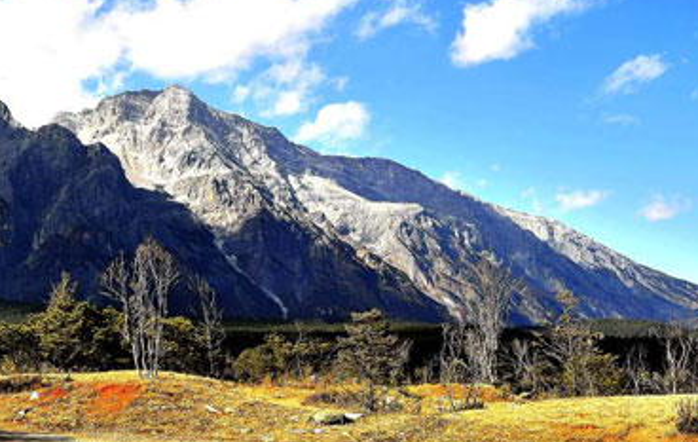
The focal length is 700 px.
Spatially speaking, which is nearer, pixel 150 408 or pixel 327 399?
pixel 150 408

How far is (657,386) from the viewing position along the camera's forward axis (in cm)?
7835

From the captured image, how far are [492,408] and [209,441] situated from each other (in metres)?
14.9

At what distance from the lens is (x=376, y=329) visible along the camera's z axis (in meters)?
47.3

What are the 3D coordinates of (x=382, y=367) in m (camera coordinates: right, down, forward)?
(2.36, 11.40, 56.30)

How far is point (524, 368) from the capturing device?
240ft

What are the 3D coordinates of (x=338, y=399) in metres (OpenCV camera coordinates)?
(-0.82, 11.13, 44.66)

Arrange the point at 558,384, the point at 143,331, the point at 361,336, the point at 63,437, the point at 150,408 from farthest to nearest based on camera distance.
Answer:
the point at 558,384 > the point at 143,331 > the point at 361,336 > the point at 150,408 > the point at 63,437

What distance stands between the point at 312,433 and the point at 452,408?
9.37 meters

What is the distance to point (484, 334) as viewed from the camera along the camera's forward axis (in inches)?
2119

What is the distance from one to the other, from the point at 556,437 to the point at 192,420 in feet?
53.9

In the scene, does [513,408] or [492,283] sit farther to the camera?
[492,283]

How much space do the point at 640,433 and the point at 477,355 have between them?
30215 millimetres

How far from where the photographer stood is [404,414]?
35830 millimetres

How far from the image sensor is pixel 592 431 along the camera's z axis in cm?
3252

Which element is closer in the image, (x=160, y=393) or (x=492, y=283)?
(x=160, y=393)

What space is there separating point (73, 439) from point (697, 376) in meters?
77.4

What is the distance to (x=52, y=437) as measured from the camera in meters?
29.0

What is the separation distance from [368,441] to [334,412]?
4.25 m

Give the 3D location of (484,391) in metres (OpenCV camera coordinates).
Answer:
(9.80, 12.71, 54.95)

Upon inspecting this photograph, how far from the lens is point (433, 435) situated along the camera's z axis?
32.0 metres

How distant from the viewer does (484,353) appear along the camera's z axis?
56.0m

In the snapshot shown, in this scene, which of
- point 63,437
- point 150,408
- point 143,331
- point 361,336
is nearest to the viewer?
point 63,437
